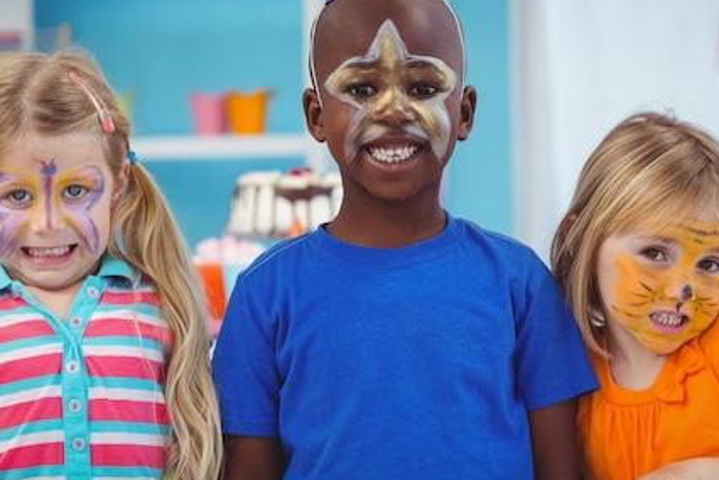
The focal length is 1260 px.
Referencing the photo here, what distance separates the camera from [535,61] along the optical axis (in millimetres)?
3976

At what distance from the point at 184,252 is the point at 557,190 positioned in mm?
2769

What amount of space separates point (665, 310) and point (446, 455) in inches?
10.8

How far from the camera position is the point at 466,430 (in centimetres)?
120

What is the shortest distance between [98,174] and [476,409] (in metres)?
0.46

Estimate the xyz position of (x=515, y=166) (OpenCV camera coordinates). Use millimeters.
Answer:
(507, -238, 4060)

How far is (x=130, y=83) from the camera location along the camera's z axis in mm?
4018

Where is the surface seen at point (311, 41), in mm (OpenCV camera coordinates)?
(-49, -203, 1280)

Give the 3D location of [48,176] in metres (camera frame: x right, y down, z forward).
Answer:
(-0.32, -0.06, 1.28)

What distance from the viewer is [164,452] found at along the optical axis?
128cm

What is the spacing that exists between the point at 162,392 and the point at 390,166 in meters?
0.33

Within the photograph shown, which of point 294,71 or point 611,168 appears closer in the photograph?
point 611,168

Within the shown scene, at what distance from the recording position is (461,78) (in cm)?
125

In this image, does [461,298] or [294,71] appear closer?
[461,298]

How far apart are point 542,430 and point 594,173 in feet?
0.94

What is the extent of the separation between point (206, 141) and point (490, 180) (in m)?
1.08

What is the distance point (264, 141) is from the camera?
3380mm

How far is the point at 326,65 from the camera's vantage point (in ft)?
4.00

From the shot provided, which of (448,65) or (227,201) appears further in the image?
(227,201)

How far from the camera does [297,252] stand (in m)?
1.27

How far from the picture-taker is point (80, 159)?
1.30 metres
